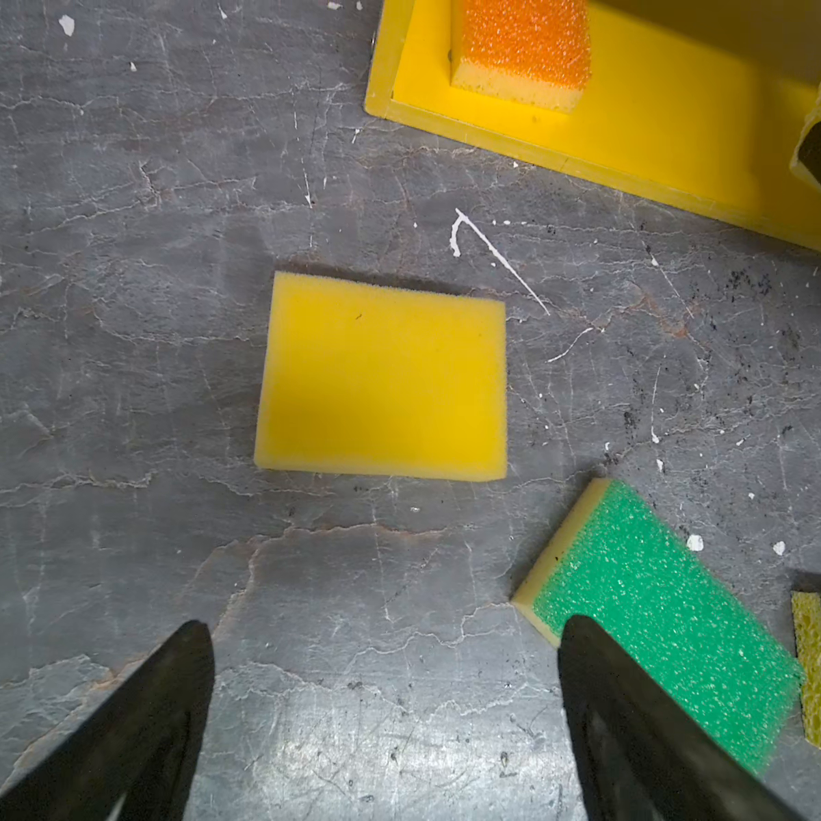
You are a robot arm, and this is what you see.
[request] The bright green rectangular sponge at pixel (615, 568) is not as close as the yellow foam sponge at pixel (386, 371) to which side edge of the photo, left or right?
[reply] left
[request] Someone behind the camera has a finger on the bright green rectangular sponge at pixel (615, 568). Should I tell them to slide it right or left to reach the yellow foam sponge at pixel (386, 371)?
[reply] left
